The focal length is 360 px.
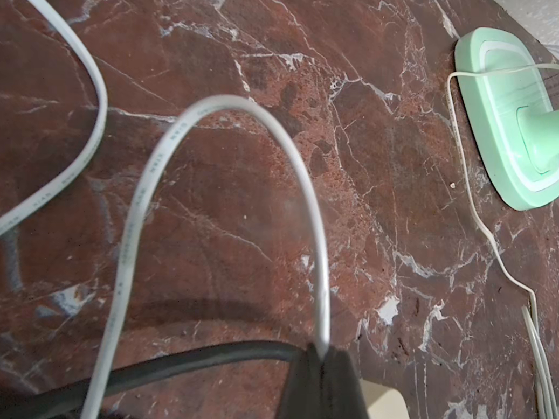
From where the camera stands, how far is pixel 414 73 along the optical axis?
0.301 metres

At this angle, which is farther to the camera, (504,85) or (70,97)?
(504,85)

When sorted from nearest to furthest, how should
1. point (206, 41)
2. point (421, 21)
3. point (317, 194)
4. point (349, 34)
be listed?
point (206, 41)
point (317, 194)
point (349, 34)
point (421, 21)

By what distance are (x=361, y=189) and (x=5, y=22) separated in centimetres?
19.5

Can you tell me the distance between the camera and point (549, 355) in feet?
1.114

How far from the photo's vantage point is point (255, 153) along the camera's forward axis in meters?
0.201

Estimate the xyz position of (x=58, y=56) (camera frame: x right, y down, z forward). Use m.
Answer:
(-0.091, -0.061, 0.158)

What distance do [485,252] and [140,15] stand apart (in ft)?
1.017

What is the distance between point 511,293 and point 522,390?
0.240ft

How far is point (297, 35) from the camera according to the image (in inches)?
9.18

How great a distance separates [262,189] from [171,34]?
0.291 feet

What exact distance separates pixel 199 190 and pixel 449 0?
0.362 metres

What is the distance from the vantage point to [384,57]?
11.09 inches

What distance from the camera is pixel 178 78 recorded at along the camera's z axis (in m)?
0.184

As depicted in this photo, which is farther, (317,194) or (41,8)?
(317,194)

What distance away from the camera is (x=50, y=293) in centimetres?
14.6

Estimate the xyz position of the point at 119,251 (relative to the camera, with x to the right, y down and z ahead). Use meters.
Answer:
(-0.063, 0.015, 0.159)

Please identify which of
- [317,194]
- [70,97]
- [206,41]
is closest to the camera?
[70,97]

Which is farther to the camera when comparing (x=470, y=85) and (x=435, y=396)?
(x=470, y=85)

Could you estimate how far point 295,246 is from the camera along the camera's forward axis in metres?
0.205

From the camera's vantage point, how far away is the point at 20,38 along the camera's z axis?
15.2cm

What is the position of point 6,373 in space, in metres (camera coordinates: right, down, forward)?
(-0.088, 0.049, 0.137)

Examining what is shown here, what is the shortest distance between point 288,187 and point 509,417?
25.2 centimetres
